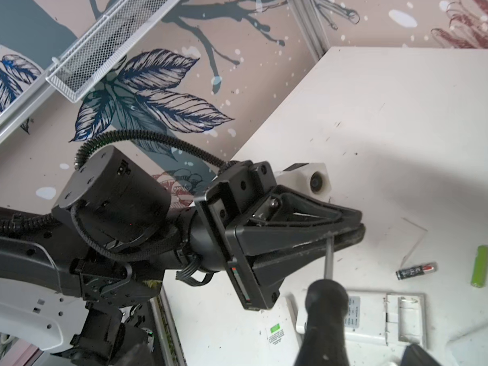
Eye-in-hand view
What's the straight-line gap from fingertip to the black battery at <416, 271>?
28.9 cm.

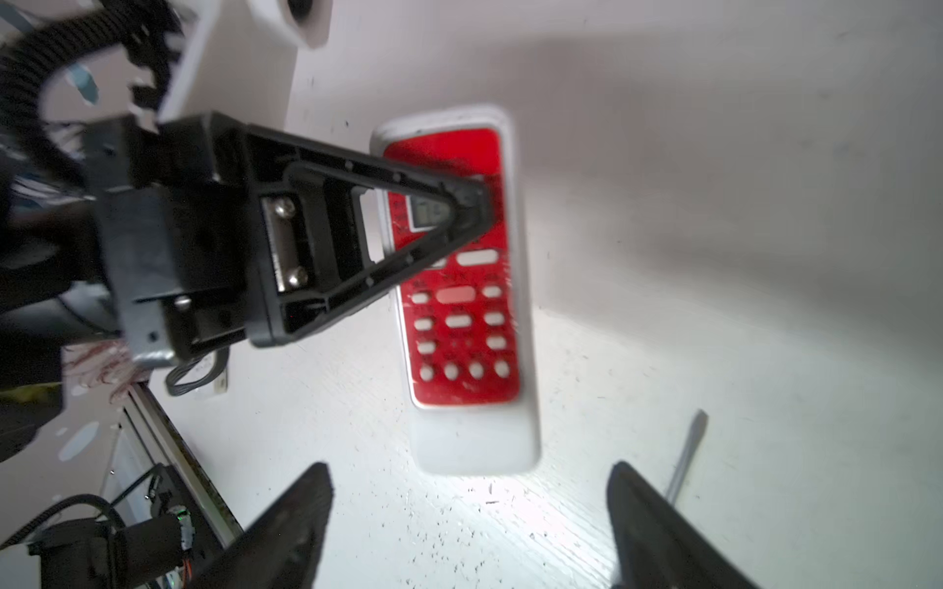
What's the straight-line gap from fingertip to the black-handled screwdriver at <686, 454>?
15.2 cm.

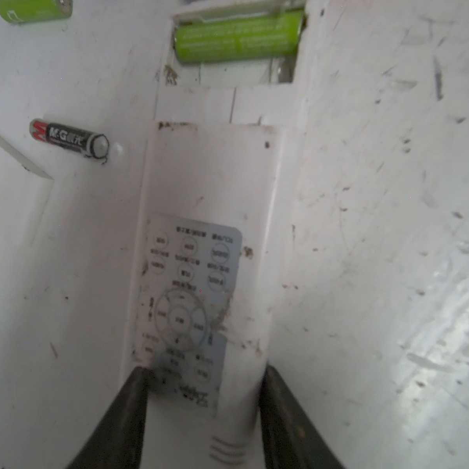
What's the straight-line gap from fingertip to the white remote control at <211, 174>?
6.8 cm.

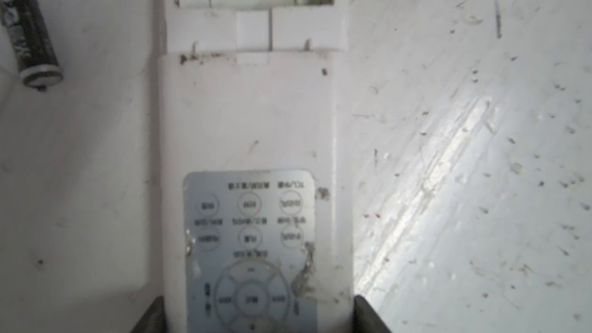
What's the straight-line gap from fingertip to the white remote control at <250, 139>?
5.3 cm.

